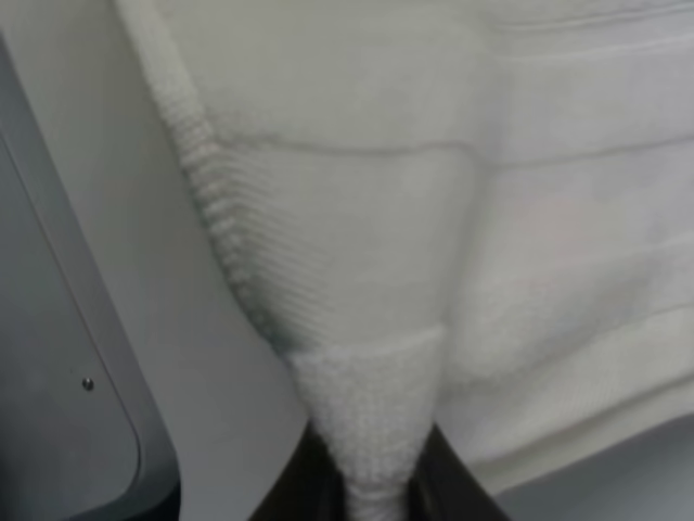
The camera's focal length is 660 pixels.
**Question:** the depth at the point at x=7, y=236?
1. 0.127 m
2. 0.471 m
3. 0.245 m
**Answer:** 3. 0.245 m

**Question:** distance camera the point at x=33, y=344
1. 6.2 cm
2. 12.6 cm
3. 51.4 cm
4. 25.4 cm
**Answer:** 4. 25.4 cm

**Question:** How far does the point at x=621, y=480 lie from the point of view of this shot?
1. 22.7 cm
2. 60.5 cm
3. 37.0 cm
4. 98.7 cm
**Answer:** 1. 22.7 cm

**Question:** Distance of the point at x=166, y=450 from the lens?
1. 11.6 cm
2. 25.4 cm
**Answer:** 2. 25.4 cm

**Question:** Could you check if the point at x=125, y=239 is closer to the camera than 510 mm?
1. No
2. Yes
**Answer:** 2. Yes

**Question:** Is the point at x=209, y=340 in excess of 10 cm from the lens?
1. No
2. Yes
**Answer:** 2. Yes

